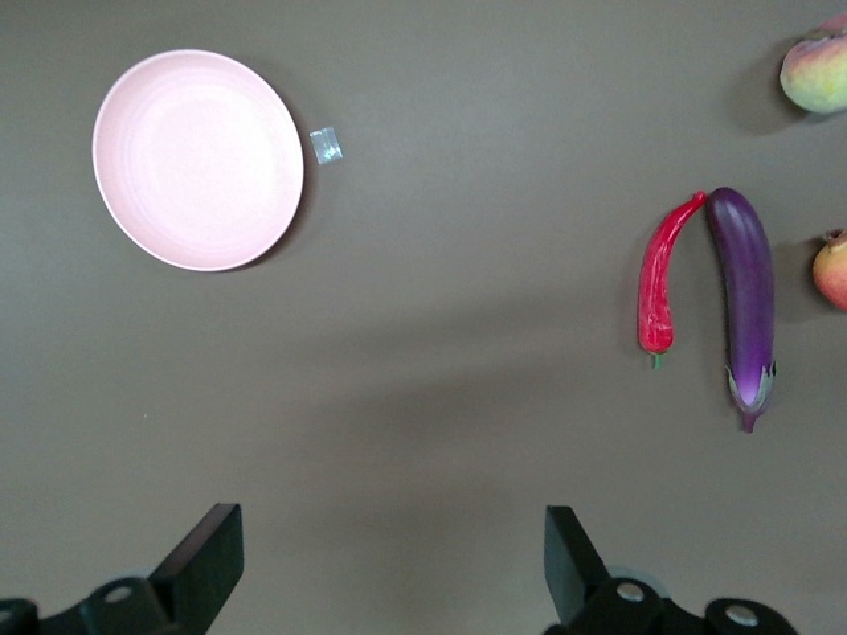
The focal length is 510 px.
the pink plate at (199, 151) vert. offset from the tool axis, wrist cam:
up 197 mm
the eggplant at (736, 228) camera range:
464 mm
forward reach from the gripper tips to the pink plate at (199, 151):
338 mm
